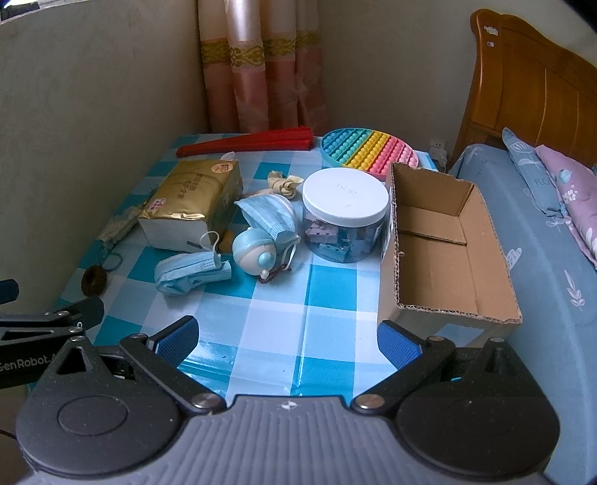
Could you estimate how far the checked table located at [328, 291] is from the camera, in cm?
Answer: Approximately 28.7 centimeters.
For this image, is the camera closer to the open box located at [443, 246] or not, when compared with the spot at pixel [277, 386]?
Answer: no
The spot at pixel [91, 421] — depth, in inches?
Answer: The spot at pixel [91, 421] sits about 1.7 inches away.
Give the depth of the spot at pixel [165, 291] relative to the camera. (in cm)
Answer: Roughly 26.4 centimeters from the viewpoint.
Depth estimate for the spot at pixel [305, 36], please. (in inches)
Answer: It's roughly 24.7 inches from the lens.
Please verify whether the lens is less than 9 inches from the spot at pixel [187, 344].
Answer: yes
